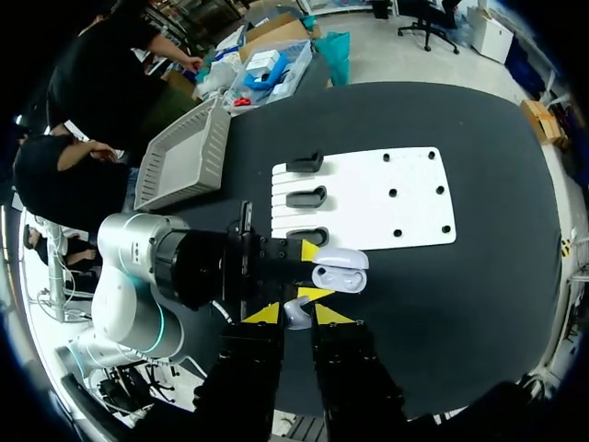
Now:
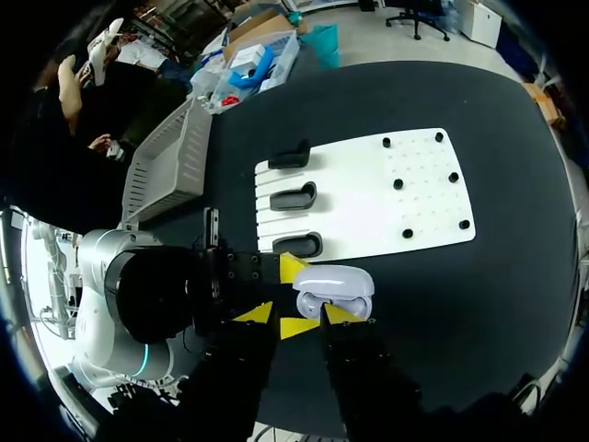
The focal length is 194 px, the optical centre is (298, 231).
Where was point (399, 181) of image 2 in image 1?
[394, 191]
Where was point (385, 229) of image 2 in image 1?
[379, 228]
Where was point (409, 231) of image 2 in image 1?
[399, 231]
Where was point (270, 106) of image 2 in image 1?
[285, 115]
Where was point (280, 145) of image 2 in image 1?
[295, 151]
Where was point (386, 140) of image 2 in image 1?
[386, 155]
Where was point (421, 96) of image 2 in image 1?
[421, 117]
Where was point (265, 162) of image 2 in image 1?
[282, 165]
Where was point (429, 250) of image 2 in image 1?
[415, 248]
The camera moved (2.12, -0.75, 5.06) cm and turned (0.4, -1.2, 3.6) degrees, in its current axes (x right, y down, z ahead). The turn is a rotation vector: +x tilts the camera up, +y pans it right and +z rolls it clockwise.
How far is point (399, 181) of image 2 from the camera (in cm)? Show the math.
Same point in image 1: (394, 191)
Lens distortion: too large to triangulate
Depth by eye ≈ 20.2 cm
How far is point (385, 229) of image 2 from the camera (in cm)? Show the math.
Same point in image 1: (379, 228)
Lens distortion: too large to triangulate
Depth by eye ≈ 21.5 cm
